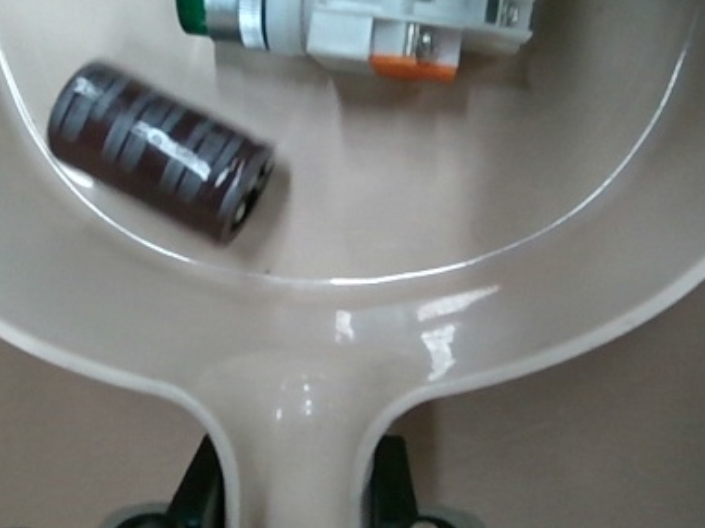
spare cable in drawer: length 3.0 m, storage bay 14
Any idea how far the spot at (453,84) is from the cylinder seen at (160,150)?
8.1 centimetres
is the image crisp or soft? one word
Soft
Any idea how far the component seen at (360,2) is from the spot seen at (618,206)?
8.6 centimetres
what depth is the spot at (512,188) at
19.9 centimetres
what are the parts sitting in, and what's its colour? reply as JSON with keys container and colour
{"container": "round pan with a handle", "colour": "beige"}
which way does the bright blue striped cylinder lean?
It's dark brown, not blue; it slopes down to the right.
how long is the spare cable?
3.0 m
